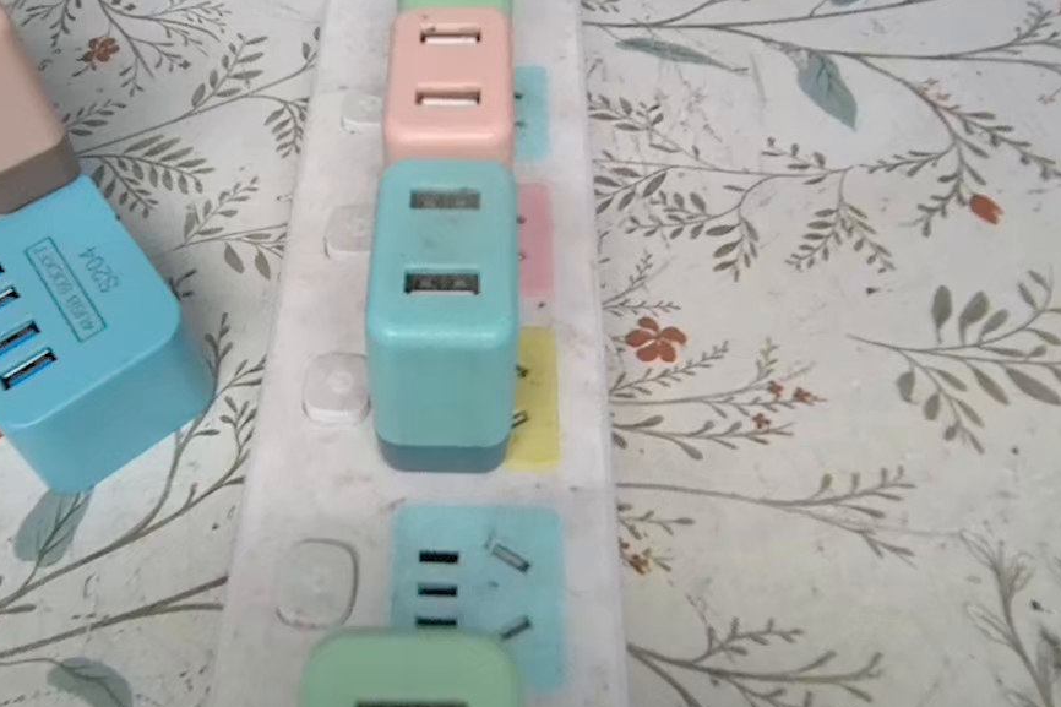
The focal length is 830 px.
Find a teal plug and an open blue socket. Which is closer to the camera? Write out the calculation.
Teal plug: pixel (440, 302), depth: about 13.7 cm
Open blue socket: pixel (473, 582), depth: about 16.1 cm
Comparison: 13.7 < 16.1
Closer to the camera: teal plug
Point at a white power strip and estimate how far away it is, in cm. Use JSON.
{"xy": [297, 451], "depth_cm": 17.7}
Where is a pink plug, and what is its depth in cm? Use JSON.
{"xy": [447, 85], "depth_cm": 16.2}
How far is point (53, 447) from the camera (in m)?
0.192
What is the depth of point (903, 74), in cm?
26.7
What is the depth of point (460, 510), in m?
0.168
